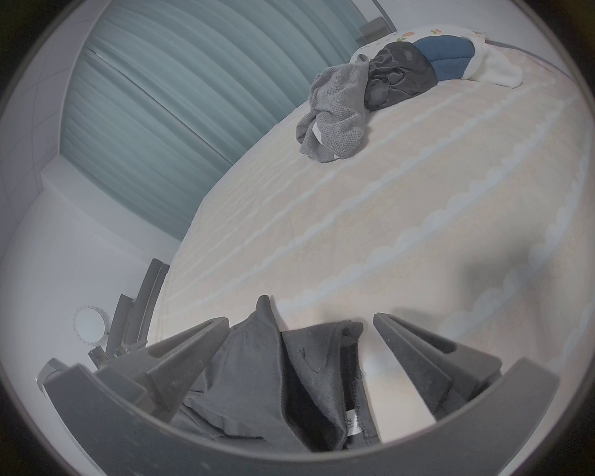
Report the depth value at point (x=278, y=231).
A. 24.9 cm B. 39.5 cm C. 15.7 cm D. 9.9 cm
A. 24.9 cm
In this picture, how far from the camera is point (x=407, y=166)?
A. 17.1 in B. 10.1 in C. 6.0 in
C. 6.0 in
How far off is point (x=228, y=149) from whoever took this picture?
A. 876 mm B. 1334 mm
B. 1334 mm
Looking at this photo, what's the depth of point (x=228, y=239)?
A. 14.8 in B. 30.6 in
A. 14.8 in
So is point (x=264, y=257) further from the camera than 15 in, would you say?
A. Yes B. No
B. No
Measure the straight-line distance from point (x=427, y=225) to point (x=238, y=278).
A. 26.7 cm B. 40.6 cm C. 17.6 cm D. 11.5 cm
A. 26.7 cm
